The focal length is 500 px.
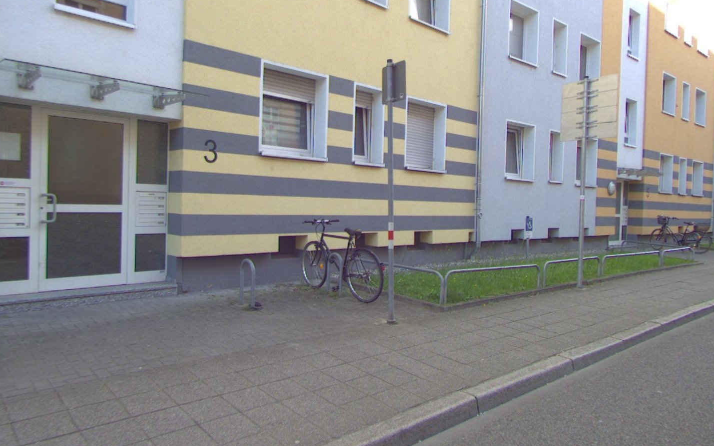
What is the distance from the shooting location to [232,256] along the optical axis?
23.5 ft

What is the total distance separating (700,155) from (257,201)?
65.4 ft

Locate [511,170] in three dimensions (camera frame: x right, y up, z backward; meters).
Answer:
(3.86, 1.27, -12.53)

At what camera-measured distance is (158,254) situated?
22.1 ft

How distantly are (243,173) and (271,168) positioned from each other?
51 centimetres

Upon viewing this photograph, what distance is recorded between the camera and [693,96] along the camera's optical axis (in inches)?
762

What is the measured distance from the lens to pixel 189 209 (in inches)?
256

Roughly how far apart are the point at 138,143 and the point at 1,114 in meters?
1.50

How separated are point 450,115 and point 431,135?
542mm

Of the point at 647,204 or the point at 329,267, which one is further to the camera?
the point at 647,204

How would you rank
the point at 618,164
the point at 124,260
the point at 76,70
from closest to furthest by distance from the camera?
the point at 76,70, the point at 124,260, the point at 618,164

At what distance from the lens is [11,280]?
556 cm

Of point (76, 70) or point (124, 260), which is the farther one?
point (124, 260)

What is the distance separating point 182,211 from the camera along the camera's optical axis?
21.1 feet

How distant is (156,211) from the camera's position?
6.63 m

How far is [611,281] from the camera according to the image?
9.29 metres

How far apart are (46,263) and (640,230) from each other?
17.4 meters

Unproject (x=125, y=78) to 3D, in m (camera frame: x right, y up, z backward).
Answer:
(-2.84, 1.70, -5.90)

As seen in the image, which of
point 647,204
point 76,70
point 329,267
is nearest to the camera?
point 76,70

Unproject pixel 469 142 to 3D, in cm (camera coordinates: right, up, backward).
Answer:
(241, 167, -1078)

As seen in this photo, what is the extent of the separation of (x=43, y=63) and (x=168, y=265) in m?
3.02

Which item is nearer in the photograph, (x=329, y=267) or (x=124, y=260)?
(x=124, y=260)

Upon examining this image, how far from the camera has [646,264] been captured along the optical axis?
1132cm
